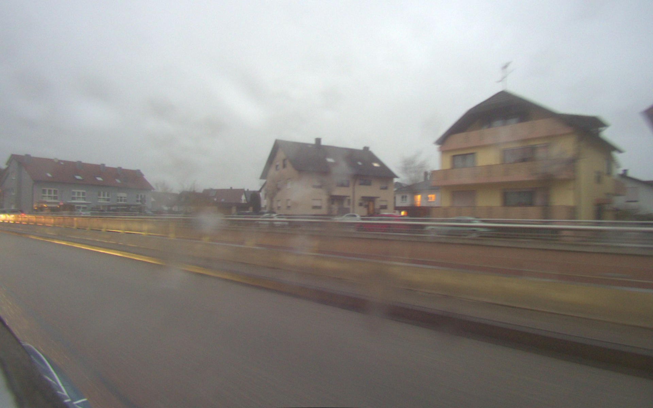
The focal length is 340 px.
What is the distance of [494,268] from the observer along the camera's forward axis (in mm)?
12153

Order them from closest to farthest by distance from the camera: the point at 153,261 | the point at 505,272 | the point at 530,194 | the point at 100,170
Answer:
the point at 153,261, the point at 505,272, the point at 530,194, the point at 100,170

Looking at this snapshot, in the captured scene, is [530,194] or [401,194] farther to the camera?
[401,194]

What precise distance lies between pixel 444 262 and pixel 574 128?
48.3 feet

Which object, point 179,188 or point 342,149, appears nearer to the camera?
point 179,188

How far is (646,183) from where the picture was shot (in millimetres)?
42207

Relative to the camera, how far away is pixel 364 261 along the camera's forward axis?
15706 mm

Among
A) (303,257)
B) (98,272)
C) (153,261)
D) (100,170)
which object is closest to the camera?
(98,272)

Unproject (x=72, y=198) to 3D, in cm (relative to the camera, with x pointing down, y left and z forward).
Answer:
(-89, 4570, 6243)

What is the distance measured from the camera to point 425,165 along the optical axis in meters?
17.3

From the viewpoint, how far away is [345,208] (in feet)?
150

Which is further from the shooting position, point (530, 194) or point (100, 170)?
point (100, 170)

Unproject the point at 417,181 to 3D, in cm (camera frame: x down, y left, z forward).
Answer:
(-108, -494, 1748)

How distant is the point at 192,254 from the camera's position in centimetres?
945

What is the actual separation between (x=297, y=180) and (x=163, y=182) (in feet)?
51.2

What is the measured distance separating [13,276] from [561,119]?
26.2 metres

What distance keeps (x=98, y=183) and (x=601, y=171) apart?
76615 mm

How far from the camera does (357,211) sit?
46795 mm

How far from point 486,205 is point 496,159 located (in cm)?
330

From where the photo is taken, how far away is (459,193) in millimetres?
26236

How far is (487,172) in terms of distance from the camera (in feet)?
76.4

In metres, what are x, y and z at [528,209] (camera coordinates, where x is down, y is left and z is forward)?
(0.39, -13.01, 21.32)

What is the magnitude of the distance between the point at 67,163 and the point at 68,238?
62972 mm
